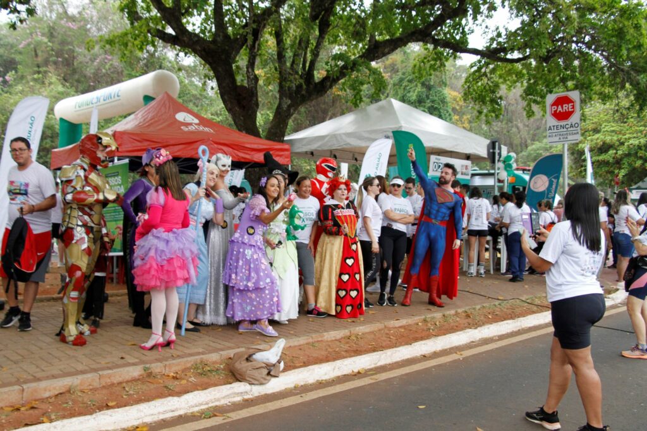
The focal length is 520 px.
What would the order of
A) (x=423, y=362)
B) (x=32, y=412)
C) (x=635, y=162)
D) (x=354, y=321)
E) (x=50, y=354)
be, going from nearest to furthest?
1. (x=32, y=412)
2. (x=50, y=354)
3. (x=423, y=362)
4. (x=354, y=321)
5. (x=635, y=162)

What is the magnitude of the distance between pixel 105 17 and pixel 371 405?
2765cm

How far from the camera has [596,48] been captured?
12.2 m

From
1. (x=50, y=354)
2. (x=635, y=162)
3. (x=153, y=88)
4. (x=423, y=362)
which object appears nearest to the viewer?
(x=50, y=354)

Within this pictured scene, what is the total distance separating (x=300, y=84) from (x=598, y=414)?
944 cm

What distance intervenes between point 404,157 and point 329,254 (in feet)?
12.9

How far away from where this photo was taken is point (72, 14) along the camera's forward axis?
26156 mm

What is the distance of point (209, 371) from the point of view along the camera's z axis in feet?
15.5

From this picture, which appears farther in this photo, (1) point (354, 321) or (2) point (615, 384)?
(1) point (354, 321)

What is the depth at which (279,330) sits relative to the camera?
242 inches

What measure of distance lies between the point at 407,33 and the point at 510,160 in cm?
691

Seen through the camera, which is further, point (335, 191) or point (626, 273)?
point (335, 191)

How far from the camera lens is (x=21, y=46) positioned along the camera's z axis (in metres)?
25.2

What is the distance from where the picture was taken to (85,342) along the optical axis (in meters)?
5.14

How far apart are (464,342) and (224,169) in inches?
145

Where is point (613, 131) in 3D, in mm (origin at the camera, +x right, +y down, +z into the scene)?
(14863, -4286, 26531)

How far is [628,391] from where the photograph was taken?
15.8 feet

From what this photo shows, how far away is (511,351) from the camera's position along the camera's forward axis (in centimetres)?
618

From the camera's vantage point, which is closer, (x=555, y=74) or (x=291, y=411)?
(x=291, y=411)

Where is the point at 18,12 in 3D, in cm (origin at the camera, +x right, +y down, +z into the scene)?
(-554, -368, 940)

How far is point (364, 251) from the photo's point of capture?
789 cm

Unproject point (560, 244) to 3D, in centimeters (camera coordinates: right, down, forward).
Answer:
(173, 21, 379)

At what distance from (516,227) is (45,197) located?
9.34 m
